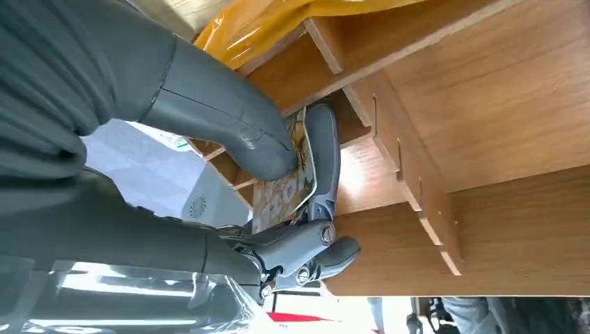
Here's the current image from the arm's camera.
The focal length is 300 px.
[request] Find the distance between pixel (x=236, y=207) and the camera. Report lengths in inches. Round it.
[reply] 49 inches
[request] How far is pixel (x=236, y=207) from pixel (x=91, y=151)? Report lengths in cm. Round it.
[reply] 134 centimetres
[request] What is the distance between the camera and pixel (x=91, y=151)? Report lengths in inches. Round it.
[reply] 77 inches
